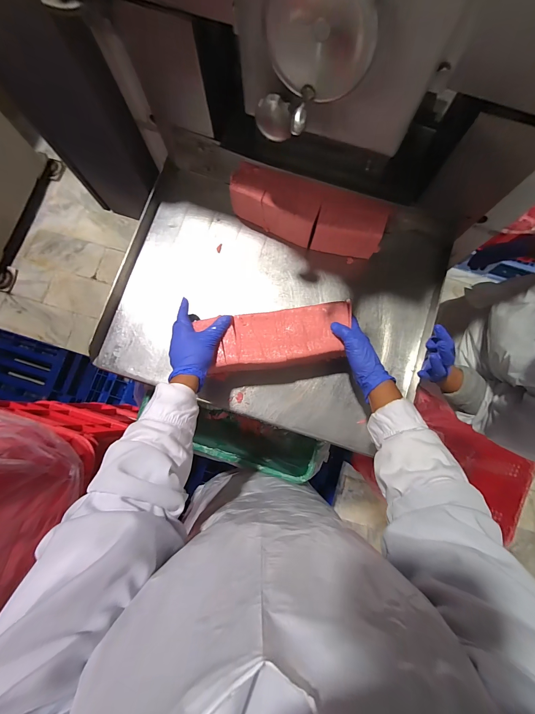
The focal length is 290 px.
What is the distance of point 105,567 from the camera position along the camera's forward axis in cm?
23.7

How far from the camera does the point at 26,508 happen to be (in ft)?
1.38

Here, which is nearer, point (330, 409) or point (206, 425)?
point (330, 409)

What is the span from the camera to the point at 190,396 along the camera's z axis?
43.4 centimetres

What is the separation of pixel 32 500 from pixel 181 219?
1.846 ft

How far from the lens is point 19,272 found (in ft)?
5.09

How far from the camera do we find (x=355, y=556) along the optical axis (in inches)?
10.74

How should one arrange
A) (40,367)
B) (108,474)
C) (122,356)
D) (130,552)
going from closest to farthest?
(130,552), (108,474), (122,356), (40,367)

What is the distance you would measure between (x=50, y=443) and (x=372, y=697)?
53.9 centimetres

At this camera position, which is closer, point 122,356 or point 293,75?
point 293,75

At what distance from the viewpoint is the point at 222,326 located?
50.1cm

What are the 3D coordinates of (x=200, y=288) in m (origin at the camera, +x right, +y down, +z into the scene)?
(-0.136, -0.139, 0.610)

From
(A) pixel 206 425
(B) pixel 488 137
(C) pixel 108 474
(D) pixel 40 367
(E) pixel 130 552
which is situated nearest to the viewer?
(E) pixel 130 552

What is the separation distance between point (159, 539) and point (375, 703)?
22.0cm

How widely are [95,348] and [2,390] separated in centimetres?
111.5

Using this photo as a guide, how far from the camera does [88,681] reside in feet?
0.55

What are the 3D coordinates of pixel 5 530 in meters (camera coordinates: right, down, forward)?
(-0.351, 0.232, 0.396)

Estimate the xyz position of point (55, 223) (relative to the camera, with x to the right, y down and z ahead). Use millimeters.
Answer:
(-1110, -699, 1599)

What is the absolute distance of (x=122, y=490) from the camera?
32.5 centimetres

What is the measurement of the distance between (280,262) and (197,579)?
54.4 cm

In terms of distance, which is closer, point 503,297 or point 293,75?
point 293,75

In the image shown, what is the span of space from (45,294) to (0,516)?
147.6cm

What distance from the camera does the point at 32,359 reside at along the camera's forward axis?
4.298 feet
